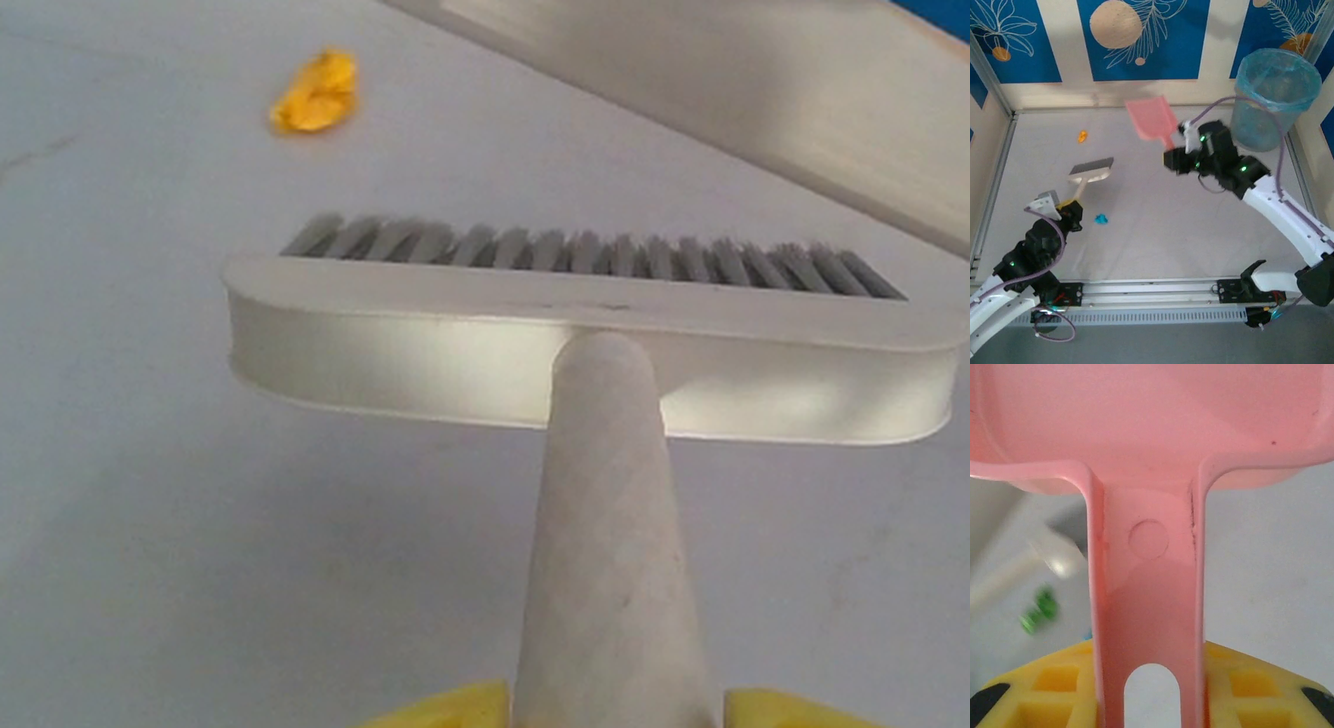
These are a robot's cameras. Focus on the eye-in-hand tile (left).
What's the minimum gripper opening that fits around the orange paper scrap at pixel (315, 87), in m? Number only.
0.035
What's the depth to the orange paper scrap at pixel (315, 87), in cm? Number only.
43.2
